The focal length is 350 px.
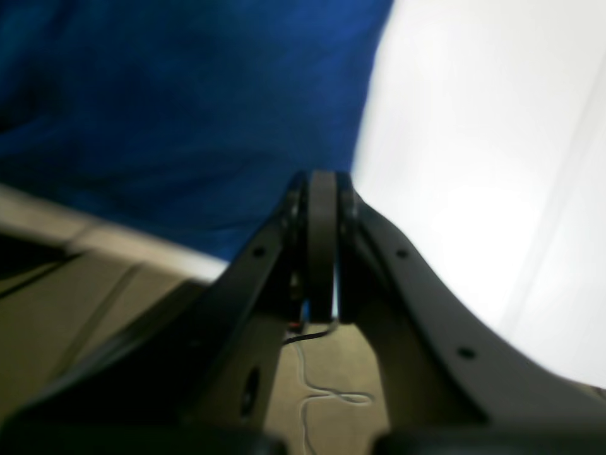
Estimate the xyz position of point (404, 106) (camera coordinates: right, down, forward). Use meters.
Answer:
(0.049, -0.058, 0.163)

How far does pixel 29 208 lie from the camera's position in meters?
0.220

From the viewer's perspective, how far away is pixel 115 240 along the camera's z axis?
214 mm

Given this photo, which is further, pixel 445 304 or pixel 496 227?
pixel 496 227

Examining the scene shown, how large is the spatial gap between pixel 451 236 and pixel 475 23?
9.9 cm

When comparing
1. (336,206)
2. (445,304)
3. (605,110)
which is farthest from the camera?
(605,110)

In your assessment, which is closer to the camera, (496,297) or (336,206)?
(336,206)

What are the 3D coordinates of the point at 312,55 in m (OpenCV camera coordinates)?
(0.005, -0.081, 0.162)

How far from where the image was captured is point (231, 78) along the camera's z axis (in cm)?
17.2

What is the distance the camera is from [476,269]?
0.177 meters

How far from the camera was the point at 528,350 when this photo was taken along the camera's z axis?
0.184 m

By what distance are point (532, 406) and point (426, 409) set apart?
0.063 ft

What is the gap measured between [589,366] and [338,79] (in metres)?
0.206

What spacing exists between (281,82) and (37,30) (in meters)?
0.128

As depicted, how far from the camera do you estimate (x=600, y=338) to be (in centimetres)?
17.4

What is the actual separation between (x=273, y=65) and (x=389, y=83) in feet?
0.185

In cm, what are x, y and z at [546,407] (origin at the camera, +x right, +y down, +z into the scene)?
(3.4, 2.5, 4.5)

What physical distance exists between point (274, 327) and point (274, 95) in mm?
122

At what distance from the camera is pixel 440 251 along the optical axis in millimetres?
178

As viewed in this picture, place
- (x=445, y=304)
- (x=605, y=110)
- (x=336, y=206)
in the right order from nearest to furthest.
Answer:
(x=445, y=304) < (x=336, y=206) < (x=605, y=110)

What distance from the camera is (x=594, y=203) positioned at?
158 mm

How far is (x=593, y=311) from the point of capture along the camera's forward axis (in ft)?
0.562
